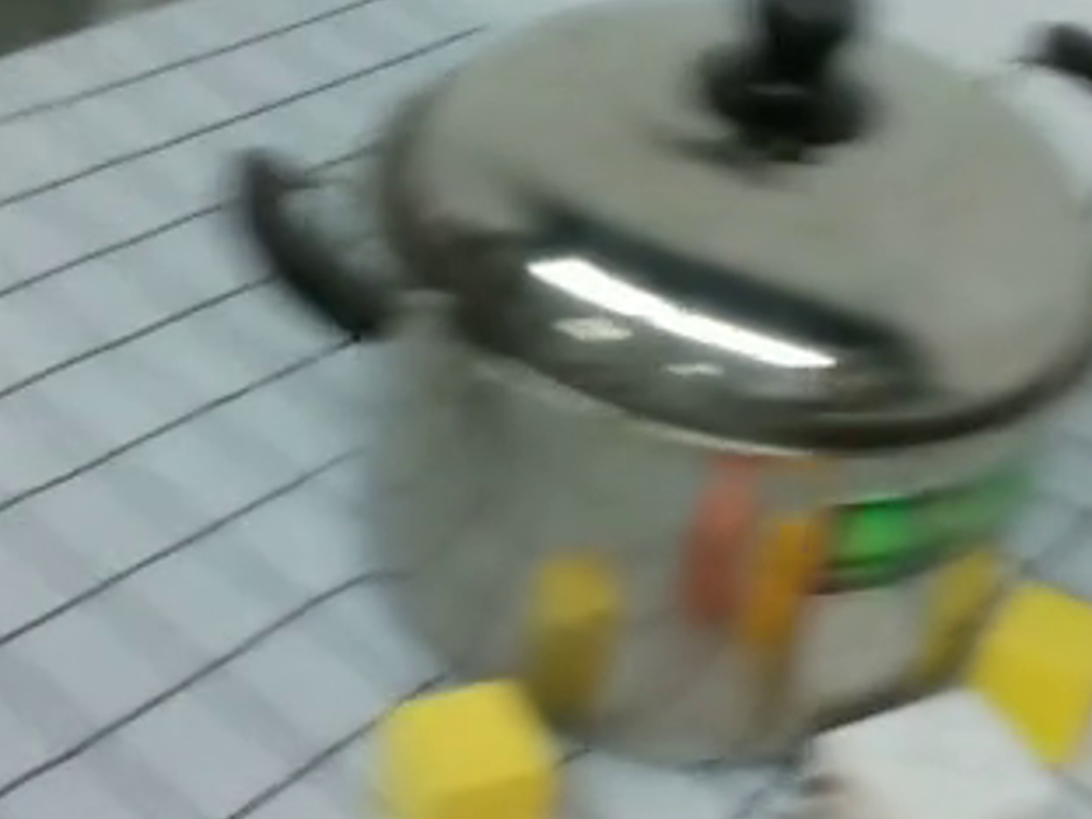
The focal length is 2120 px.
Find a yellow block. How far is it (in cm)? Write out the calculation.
Position in the image: (467, 747)
Edge pixels: (389, 804), (552, 749)
Size in pixels = √((552 − 389)² + (804 − 749)²) = 172 px
Physical size ≈ 4.5 cm
Distance = focal length × physical size ÷ size in pixels = 2120 × 4.5 ÷ 172 = 55.5 cm
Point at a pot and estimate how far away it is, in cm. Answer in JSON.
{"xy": [736, 299], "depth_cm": 53.0}
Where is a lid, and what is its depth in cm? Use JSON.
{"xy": [754, 222], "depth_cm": 54.7}
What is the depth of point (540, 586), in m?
0.584
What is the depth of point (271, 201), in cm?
55.2
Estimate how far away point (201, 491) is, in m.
0.679
